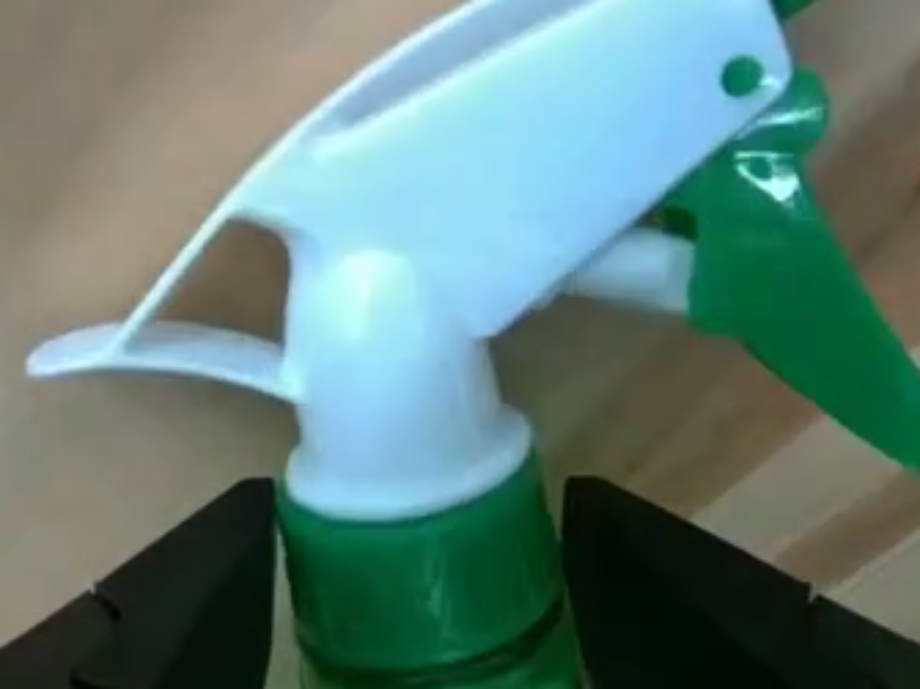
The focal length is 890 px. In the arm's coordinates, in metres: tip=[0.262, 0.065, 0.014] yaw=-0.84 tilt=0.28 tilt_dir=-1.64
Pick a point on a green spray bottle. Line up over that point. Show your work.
Green spray bottle: pixel (484, 470)
Spot straight below the gripper: (420, 534)
Error right in the image ≈ 0.003 m
Error up in the image ≈ 0.018 m
Image right, in the arm's axes = (cos(yaw), sin(yaw)) = (cos(-0.84), sin(-0.84)) = (0.667, -0.745)
Image up, in the arm's axes = (-sin(yaw), cos(yaw)) = (0.745, 0.667)
Move = error right × image right + error up × image up = 0.003 × (0.667, -0.745) + 0.018 × (0.745, 0.667) = (0.015, 0.010) m
New position = tip + move = (0.262, 0.065) + (0.015, 0.010) = (0.277, 0.075) m
Length of the move = √(0.015² + 0.010²) = 0.018 m
Lined up to begin with (within 0.02 m)? 0.018 < 0.02, so yes
